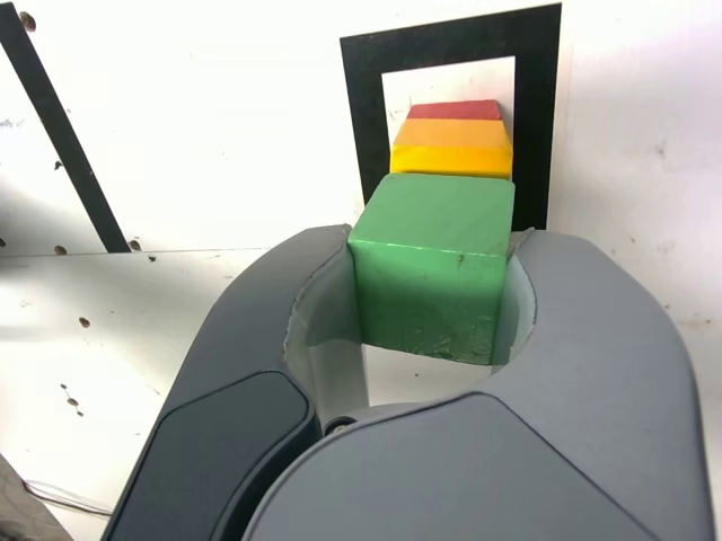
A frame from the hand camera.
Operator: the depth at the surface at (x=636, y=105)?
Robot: Looks like 198mm.
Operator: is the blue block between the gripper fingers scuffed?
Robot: the block between the fingers is actually green, not blue, and it does have a few small marks on it.
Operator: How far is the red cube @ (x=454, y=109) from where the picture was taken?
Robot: I'd say 197mm.
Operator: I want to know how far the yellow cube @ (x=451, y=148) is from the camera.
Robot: Maybe 144mm.
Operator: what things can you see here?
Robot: a grey gripper, a green block, yellow, orange and red blocks or block faces behind it, a black square outline and a black strip on a marked white surface.
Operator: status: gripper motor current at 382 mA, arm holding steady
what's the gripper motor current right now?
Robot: 382 mA
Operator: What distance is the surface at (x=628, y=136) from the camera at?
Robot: Somewhere near 205mm.
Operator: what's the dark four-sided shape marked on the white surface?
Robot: a black square outline
